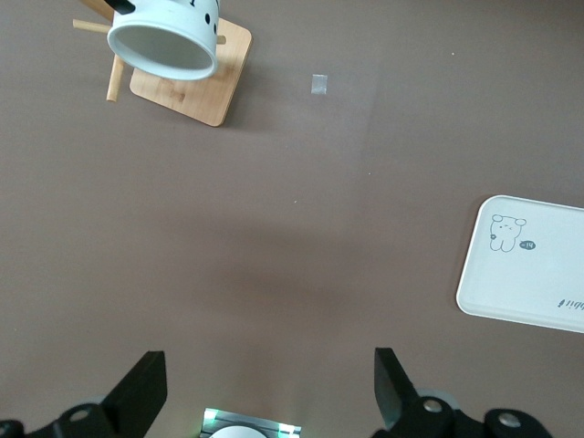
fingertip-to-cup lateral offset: left 13.2 cm
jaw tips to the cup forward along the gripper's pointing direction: 21.7 cm
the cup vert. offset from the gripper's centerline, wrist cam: up 22.3 cm
